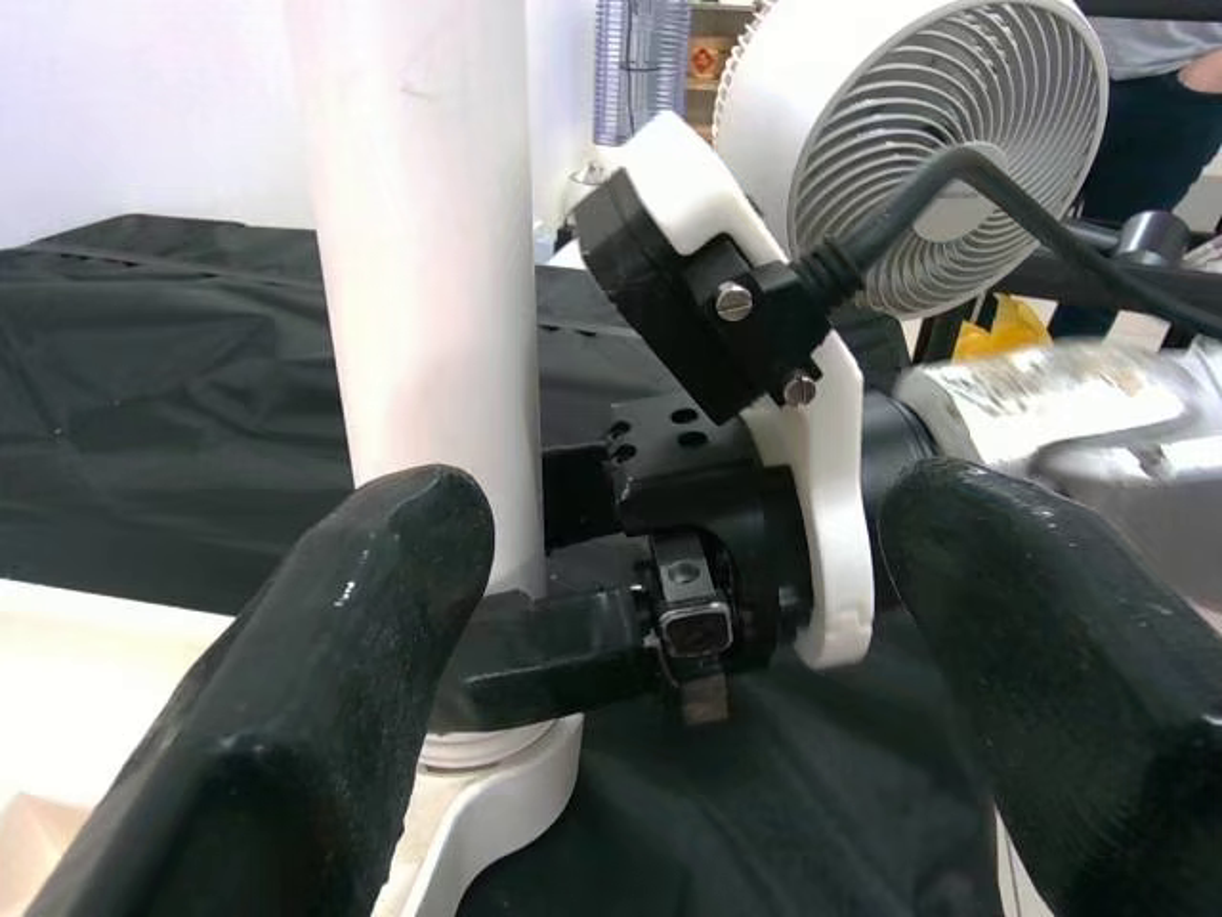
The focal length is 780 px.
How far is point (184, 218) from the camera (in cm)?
60.0
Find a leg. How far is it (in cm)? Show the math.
Position in the image: (411, 251)
Opposite edges: (327, 299), (535, 292)
Apparent size = √((535 - 327)² + (299 - 292)²) = 208 px
Real size ≈ 4.3 cm
Distance = focal length × real size / apparent size = 780 × 4.3 / 208 = 16.1 cm
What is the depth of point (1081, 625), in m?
0.065
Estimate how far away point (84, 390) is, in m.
0.372
